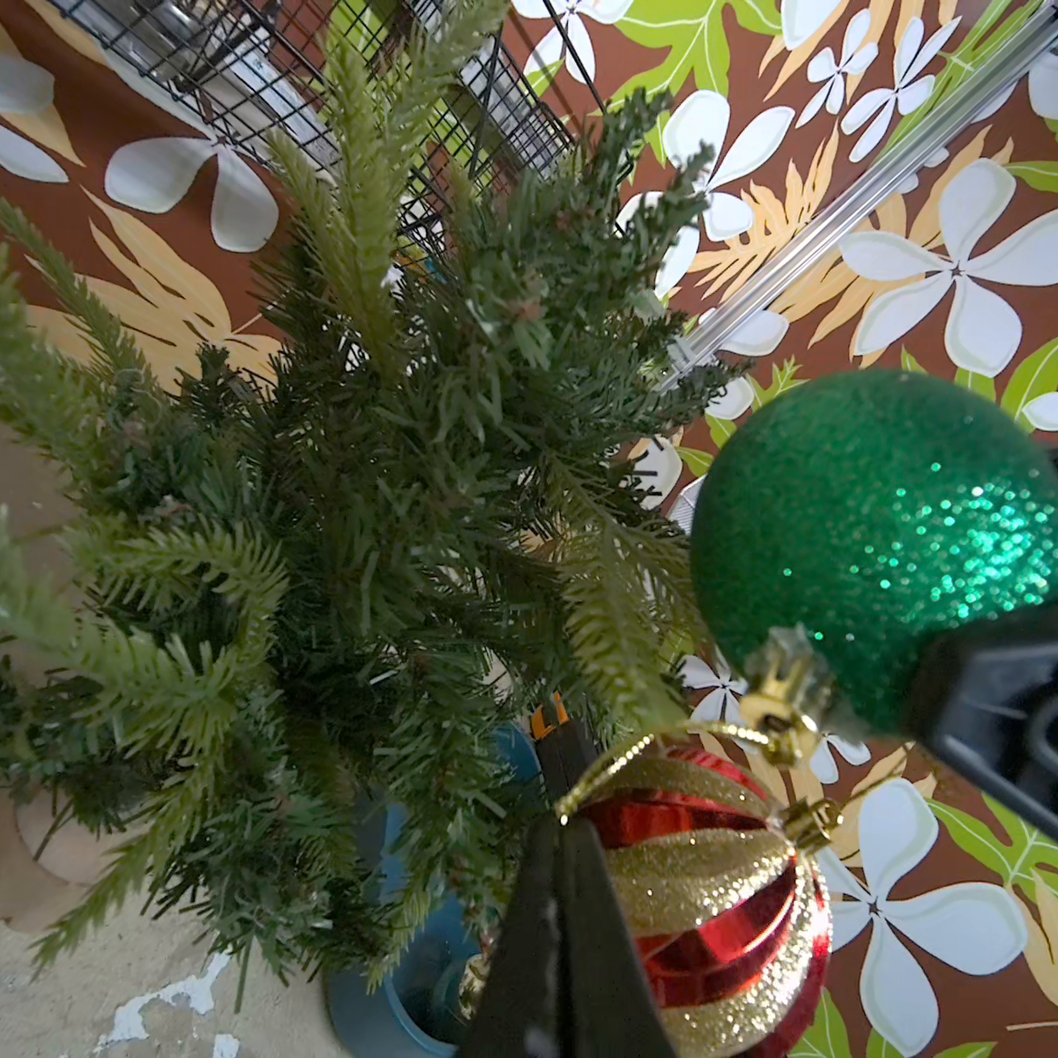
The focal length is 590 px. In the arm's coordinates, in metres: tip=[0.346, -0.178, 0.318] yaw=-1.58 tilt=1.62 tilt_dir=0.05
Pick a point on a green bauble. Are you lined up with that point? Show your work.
Green bauble: pixel (883, 519)
Spot straight below the gripper: (560, 857)
Offset right in the image ≈ -0.009 m, after correcting for the viewing angle (in raw pixels, the point is right of the landing spot)
Offset up in the image ≈ 0.005 m
Image right, in the arm's axes = (cos(yaw), sin(yaw)) = (cos(-1.58), sin(-1.58)) = (-0.009, -1.000)
Image up, in the arm's axes = (-sin(yaw), cos(yaw)) = (1.000, -0.009)
Move = offset right × image right + offset up × image up = -0.009 × (-0.009, -1.000) + 0.005 × (1.000, -0.009) = (0.005, 0.009) m
Goal = tip + move = (0.346, -0.178) + (0.005, 0.009) = (0.351, -0.169) m
Length of the move = √(0.005² + 0.009²) = 0.010 m
Lined up (within 0.02 m)? 0.010 < 0.02, so yes
